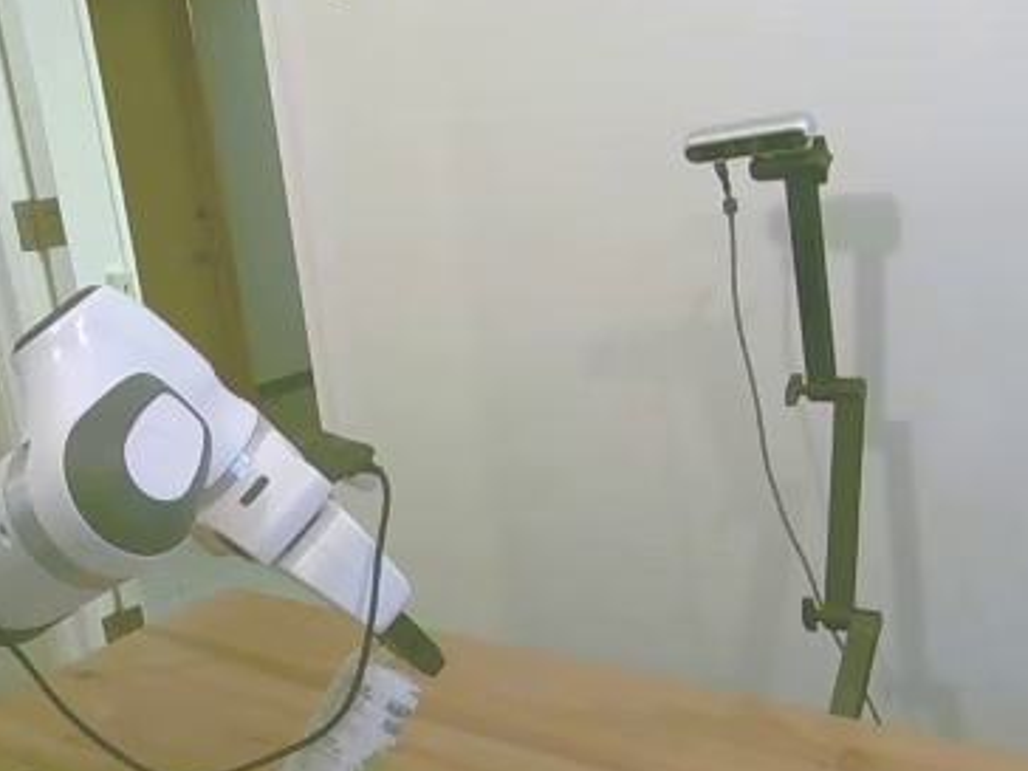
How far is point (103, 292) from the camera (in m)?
0.637
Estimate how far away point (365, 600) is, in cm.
65.3
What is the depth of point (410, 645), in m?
0.759
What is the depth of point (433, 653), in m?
0.773
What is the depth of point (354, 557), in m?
0.648
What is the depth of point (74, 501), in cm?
55.9
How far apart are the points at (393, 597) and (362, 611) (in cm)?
2.1
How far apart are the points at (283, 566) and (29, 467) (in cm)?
15.4
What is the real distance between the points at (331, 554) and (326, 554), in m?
0.003
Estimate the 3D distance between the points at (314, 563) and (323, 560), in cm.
0.5
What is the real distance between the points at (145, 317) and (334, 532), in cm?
16.7
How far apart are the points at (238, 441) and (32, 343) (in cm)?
13.0
